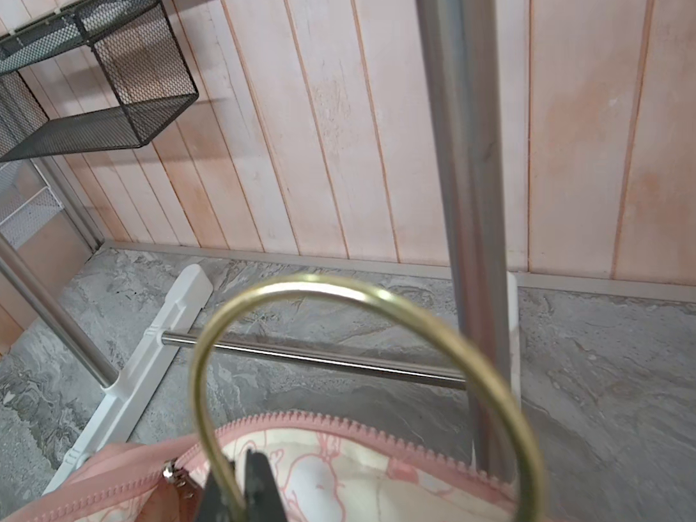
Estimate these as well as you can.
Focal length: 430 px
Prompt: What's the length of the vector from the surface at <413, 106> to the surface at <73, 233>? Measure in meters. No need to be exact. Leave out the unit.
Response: 0.67

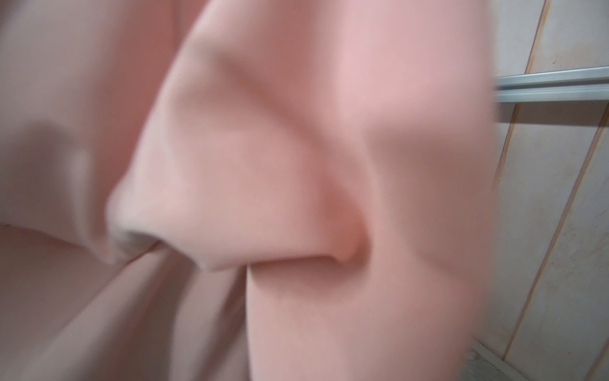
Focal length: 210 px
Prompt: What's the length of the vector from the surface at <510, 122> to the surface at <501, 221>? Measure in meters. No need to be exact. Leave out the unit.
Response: 0.14

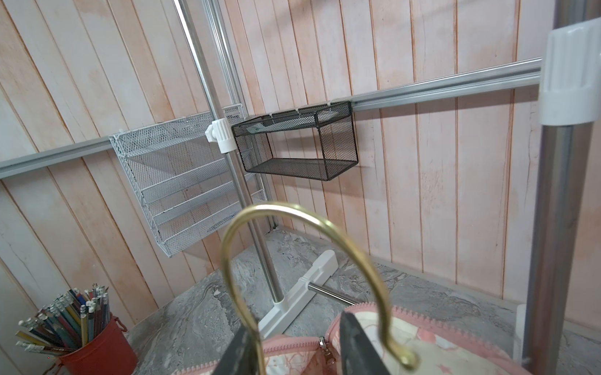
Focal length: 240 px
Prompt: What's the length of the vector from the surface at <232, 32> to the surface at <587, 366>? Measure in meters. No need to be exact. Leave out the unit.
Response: 1.03

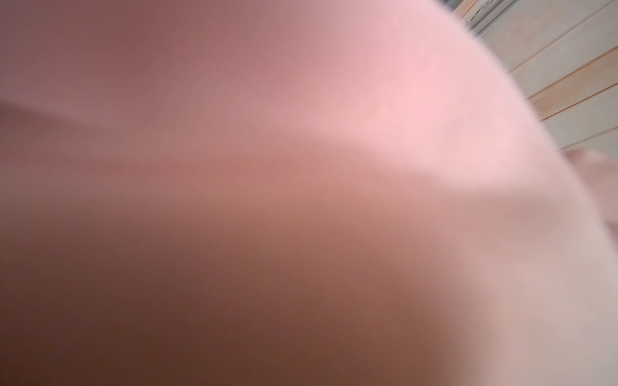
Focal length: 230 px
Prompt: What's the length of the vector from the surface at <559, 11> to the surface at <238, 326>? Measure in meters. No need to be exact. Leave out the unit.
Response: 0.74

